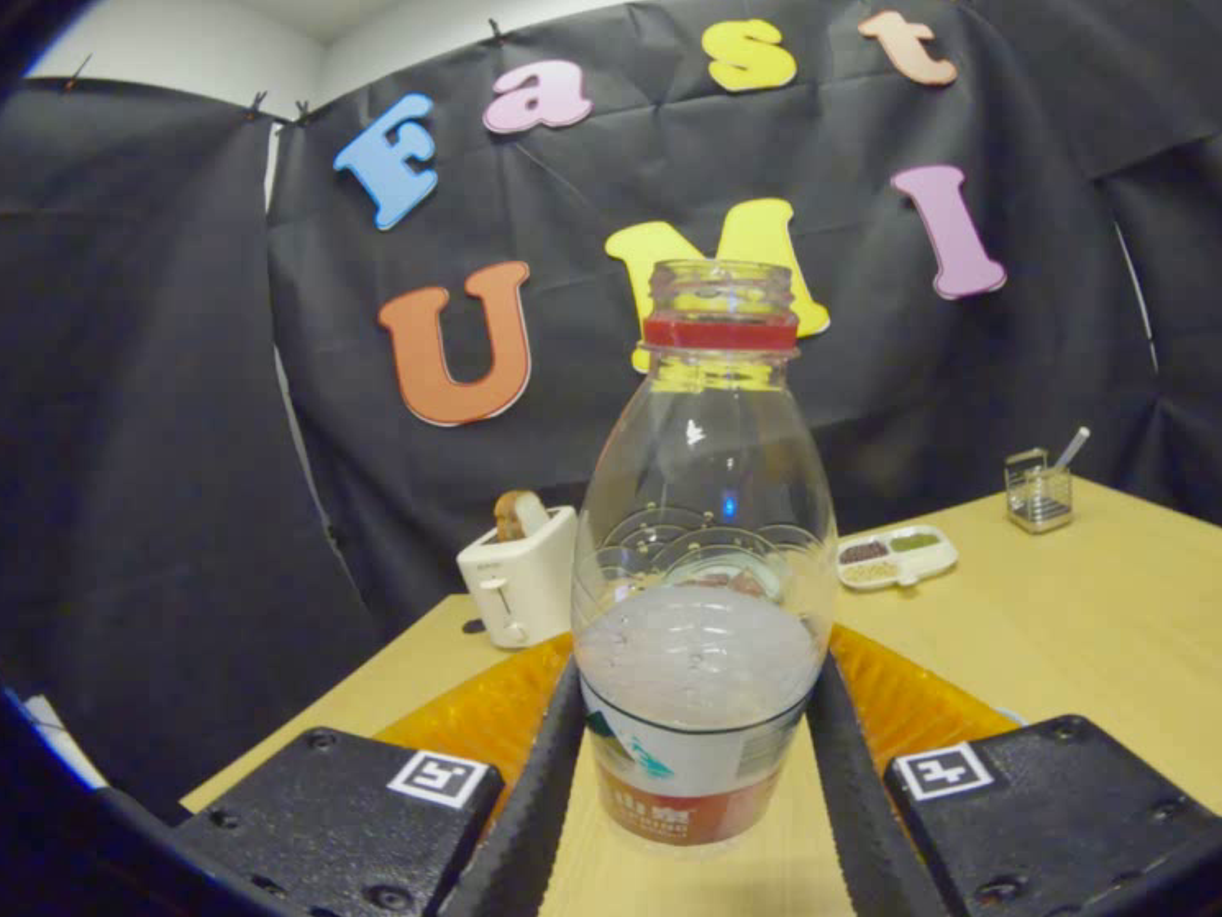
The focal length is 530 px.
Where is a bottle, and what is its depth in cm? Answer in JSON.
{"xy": [707, 514], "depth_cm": 9.6}
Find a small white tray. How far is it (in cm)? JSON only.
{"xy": [875, 566], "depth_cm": 64.3}
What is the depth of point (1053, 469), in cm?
62.6
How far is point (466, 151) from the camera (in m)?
0.92
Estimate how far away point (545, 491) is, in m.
0.92
